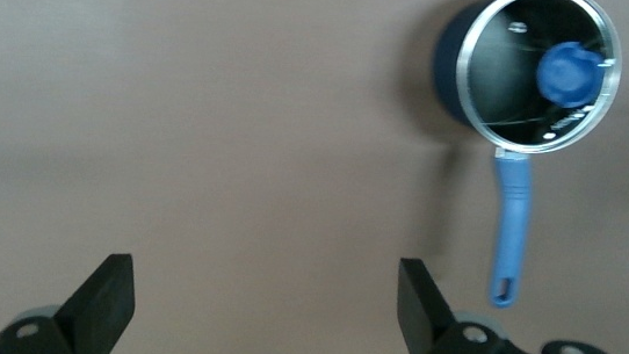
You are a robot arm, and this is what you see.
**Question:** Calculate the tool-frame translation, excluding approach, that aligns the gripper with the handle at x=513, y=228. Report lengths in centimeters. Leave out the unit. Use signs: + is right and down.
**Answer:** [24.3, 8.8]

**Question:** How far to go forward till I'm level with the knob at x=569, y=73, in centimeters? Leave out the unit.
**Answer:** 26.0

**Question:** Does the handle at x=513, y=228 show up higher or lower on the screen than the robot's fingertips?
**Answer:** higher

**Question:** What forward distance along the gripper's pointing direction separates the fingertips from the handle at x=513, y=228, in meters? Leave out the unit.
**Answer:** 0.306

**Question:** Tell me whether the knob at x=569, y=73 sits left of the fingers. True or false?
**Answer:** false

